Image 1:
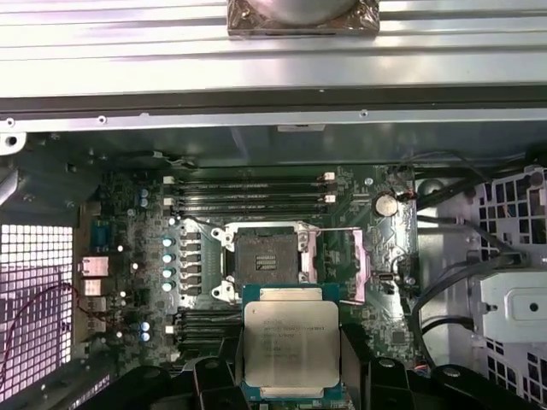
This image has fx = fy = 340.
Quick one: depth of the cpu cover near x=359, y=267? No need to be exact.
317 millimetres
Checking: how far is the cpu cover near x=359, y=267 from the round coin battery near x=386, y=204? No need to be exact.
63 millimetres
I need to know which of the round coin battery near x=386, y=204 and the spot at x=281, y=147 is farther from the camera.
the round coin battery near x=386, y=204
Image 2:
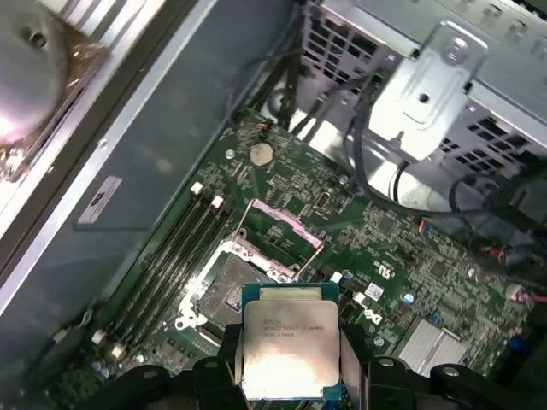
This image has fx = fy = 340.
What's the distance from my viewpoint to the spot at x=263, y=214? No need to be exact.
293 millimetres
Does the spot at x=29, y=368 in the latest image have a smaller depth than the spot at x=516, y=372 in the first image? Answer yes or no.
yes
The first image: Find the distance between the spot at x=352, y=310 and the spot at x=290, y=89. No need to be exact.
219 millimetres
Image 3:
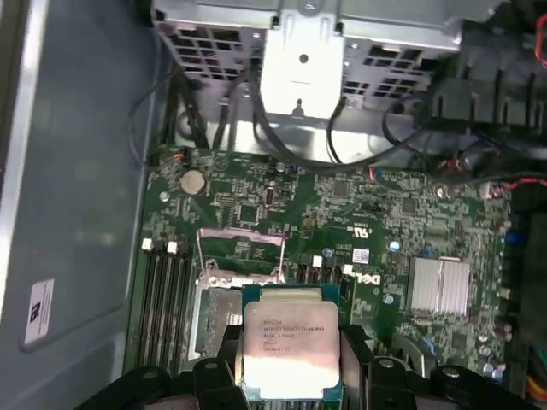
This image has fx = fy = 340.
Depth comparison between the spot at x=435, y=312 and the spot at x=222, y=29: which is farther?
the spot at x=435, y=312
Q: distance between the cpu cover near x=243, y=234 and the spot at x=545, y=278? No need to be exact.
230 millimetres
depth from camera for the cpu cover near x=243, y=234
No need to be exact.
283 millimetres
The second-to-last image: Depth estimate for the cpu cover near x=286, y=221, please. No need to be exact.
293 millimetres
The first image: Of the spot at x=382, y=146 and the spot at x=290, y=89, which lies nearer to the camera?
the spot at x=290, y=89
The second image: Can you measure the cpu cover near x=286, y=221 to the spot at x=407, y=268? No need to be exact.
111 millimetres
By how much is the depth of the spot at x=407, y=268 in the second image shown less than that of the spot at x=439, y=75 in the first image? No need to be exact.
62 millimetres
